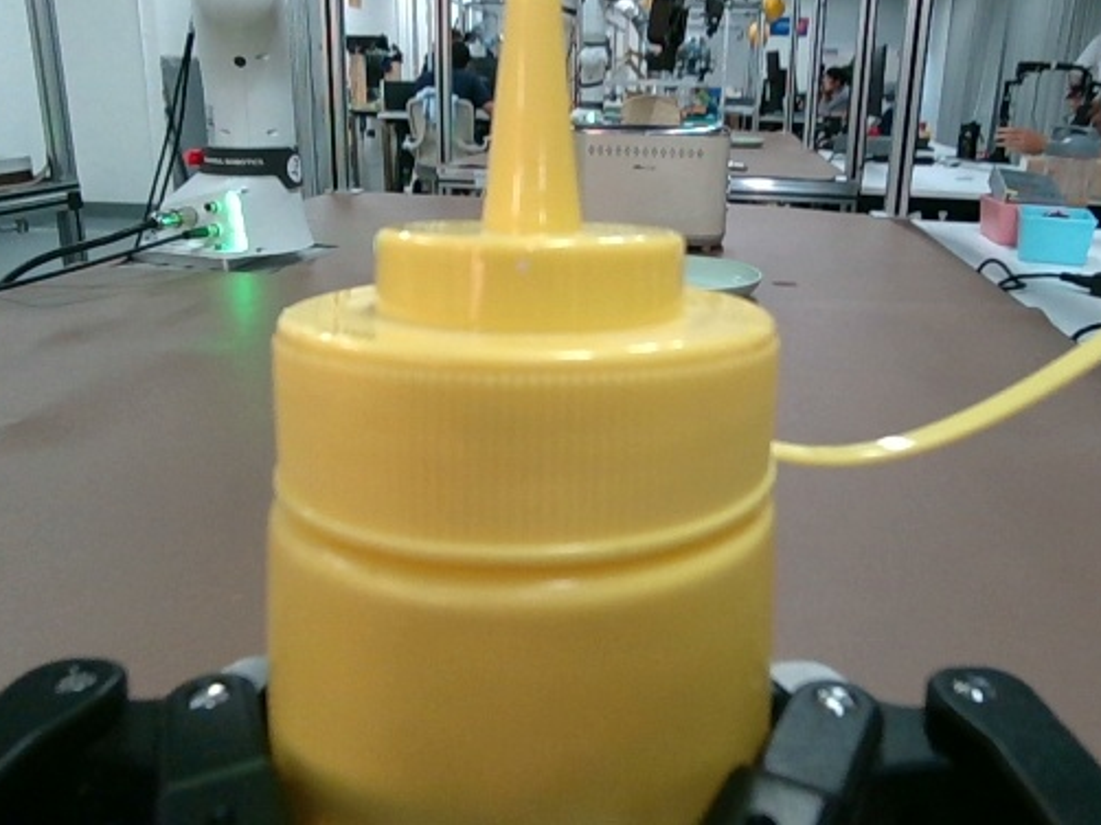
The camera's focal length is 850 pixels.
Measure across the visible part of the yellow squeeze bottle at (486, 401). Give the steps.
True size: about 5.2 cm
Endpoints: (277, 398), (773, 407)
Size in pixels = sqrt((773 - 277)^2 + (407 - 398)^2) = 496 px
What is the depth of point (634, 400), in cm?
7.8
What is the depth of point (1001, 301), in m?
1.03
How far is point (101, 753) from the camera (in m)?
0.10
